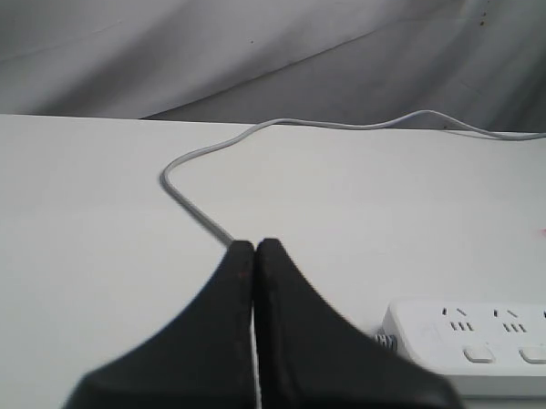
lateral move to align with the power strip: 157 millimeters to the right
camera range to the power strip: 307 millimeters
